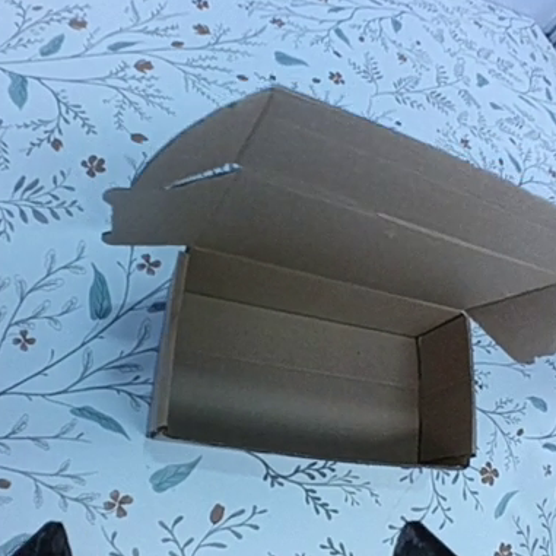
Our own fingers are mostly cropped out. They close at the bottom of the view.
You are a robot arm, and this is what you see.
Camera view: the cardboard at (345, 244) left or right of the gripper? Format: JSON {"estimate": "right"}
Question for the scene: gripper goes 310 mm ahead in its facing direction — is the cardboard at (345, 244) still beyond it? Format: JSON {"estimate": false}
